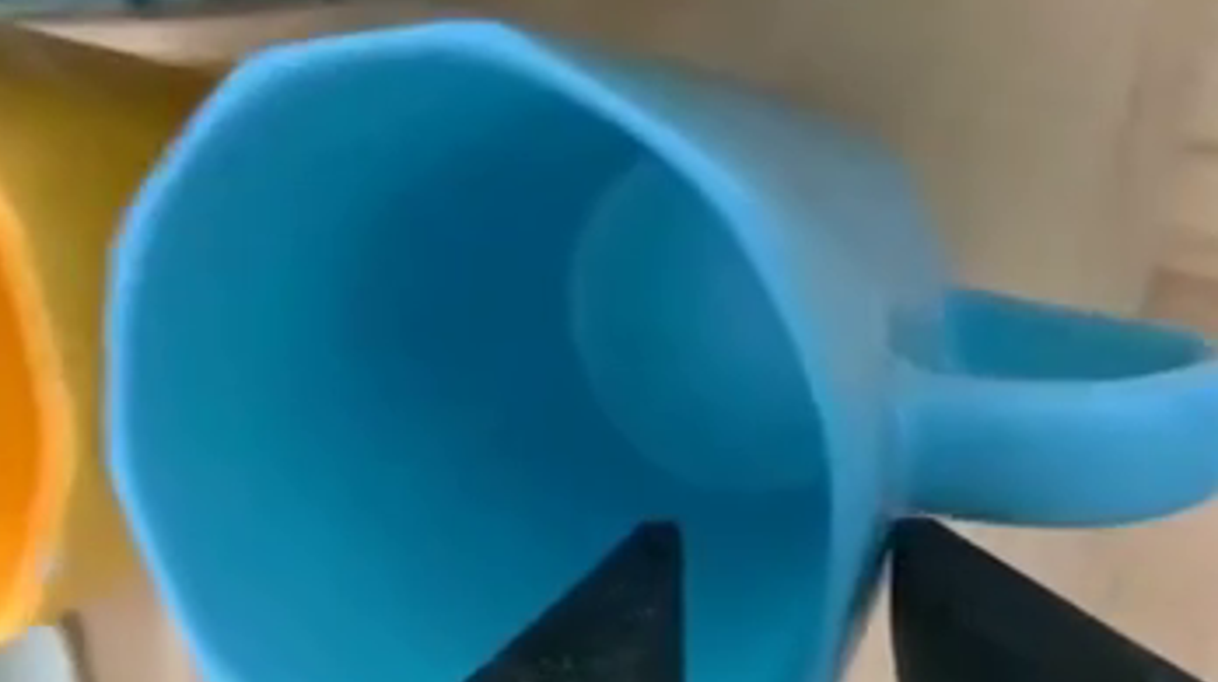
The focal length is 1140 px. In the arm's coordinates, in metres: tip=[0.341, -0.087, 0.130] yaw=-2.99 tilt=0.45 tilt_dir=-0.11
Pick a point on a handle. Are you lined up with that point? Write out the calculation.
Handle: pixel (1069, 417)
Where the gripper would land: (1030, 307)
Gap right in the image ≈ 0.022 m
Gap up in the image ≈ 0.013 m (measured in the arm's xy plane; from this camera angle, the point appears below the landing spot)
Image right, in the arm's axes = (cos(yaw), sin(yaw)) = (cos(-2.99), sin(-2.99)) = (-0.989, -0.151)
Image up, in the arm's axes = (-sin(yaw), cos(yaw)) = (0.151, -0.989)
Move = gap right × image right + gap up × image up = 0.022 × (-0.989, -0.151) + 0.013 × (0.151, -0.989) = (-0.020, -0.016) m
Goal = tip + move = (0.341, -0.087) + (-0.020, -0.016) = (0.321, -0.103) m
Length of the move = √((-0.020)² + (-0.016)²) = 0.026 m
Lined up (within 0.02 m)? 0.026 ≥ 0.02, so no
